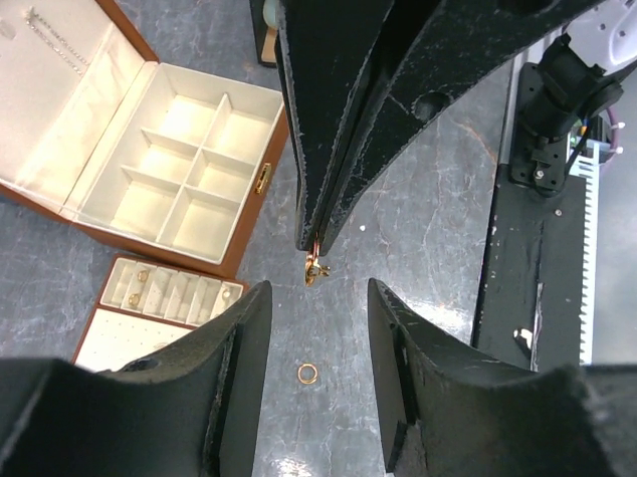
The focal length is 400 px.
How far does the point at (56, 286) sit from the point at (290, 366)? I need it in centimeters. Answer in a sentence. I get 29 cm.
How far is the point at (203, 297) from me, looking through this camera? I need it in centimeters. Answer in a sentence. That's 43 cm.
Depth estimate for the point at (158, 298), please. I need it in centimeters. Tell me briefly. Roughly 44 cm from the viewpoint.
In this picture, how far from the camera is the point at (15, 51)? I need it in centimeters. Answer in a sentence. It's 36 cm away.
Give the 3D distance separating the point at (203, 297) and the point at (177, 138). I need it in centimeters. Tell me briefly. approx 20 cm
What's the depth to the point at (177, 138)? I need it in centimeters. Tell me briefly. Maybe 48 cm.
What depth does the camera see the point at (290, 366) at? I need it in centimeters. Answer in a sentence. It's 43 cm away.
